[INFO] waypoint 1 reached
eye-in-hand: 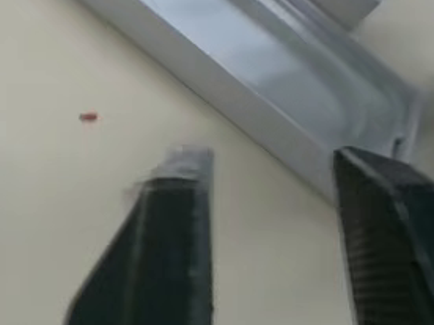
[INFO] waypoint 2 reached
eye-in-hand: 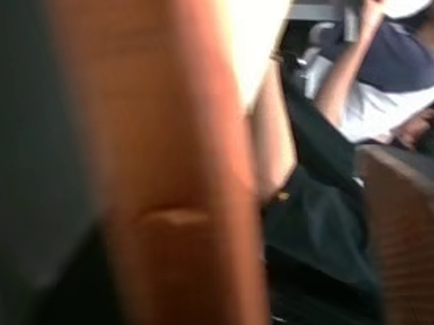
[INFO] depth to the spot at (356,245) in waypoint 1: 8.9 centimeters
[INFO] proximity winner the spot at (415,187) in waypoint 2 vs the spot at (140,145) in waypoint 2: The spot at (140,145) in waypoint 2
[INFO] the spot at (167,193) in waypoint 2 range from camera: 5.6 centimeters
